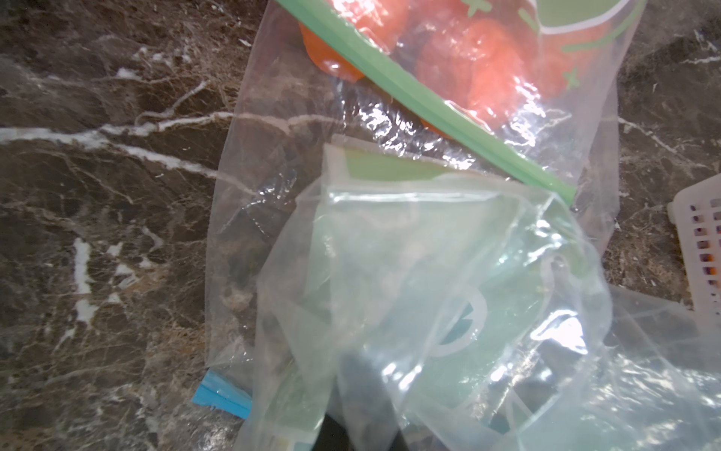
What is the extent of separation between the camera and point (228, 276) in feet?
0.464

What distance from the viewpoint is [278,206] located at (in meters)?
0.154

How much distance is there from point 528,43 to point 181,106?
190 mm

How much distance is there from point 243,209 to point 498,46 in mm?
155

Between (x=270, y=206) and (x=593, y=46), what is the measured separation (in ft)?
0.627

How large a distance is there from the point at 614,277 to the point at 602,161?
0.329 ft

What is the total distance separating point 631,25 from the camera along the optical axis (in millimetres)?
134

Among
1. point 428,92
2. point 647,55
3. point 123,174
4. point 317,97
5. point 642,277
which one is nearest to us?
point 428,92

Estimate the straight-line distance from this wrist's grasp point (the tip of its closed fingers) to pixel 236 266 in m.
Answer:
0.089

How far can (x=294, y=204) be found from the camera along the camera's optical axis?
0.513 ft

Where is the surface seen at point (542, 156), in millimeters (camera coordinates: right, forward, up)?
(98, 133, 34)

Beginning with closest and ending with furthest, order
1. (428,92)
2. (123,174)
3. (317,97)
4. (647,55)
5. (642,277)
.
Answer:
1. (428,92)
2. (123,174)
3. (317,97)
4. (642,277)
5. (647,55)

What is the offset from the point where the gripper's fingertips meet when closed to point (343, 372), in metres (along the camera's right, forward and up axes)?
(-0.005, -0.013, 0.005)

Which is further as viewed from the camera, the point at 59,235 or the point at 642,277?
the point at 642,277

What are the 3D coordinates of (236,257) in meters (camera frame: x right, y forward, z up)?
(-0.069, 0.144, -0.017)

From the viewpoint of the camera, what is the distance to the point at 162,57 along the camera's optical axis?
15.1 centimetres

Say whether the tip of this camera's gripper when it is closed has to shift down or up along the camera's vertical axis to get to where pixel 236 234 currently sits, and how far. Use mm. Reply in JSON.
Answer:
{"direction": "up", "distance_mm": 45}

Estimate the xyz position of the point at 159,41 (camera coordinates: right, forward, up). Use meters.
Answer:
(-0.119, 0.151, 0.103)

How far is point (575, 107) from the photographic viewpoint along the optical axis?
13.4 cm

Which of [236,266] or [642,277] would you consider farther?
[642,277]

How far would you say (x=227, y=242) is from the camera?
5.67 inches

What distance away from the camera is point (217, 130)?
0.499 feet

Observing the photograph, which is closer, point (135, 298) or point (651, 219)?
point (135, 298)

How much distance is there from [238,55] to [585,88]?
203 millimetres

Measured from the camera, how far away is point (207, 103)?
153mm

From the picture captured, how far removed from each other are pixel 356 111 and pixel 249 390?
0.566 ft

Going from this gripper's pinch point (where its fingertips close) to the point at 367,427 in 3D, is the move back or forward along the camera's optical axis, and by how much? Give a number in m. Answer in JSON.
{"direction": "back", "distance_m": 0.032}
